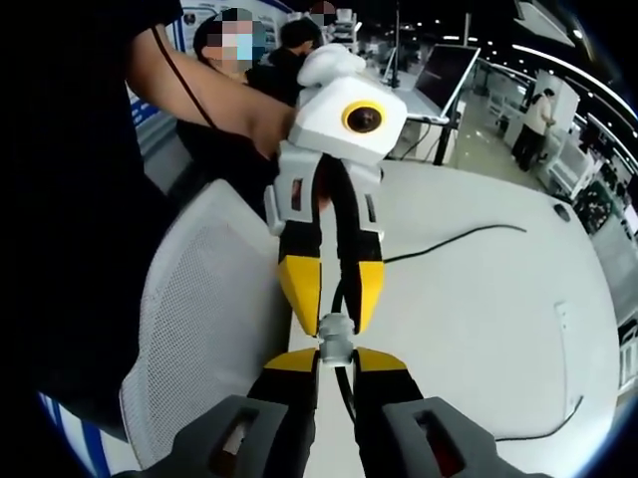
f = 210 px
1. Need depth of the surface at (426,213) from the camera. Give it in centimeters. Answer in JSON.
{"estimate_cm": 41.1}
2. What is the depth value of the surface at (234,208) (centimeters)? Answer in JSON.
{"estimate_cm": 28.9}
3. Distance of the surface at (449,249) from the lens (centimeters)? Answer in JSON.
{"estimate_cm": 35.5}
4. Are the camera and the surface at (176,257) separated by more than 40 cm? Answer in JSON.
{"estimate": false}
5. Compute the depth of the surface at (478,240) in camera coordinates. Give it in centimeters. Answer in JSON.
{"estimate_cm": 36.5}
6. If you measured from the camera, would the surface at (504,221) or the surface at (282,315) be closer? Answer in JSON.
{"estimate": "surface at (282,315)"}
